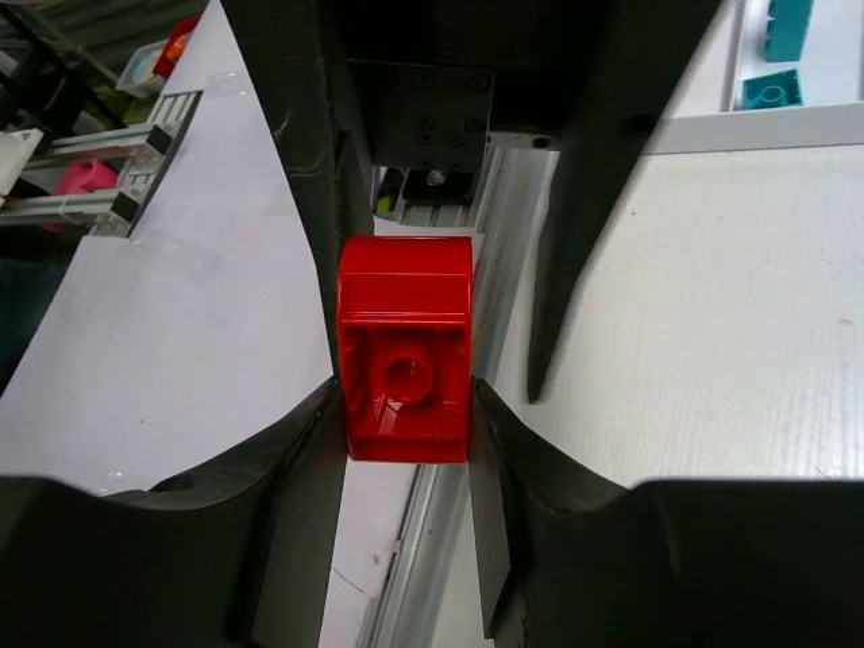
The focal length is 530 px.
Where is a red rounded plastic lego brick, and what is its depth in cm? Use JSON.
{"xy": [402, 300], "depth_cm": 12.7}
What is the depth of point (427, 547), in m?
0.358
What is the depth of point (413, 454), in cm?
14.0
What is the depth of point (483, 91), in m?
0.147
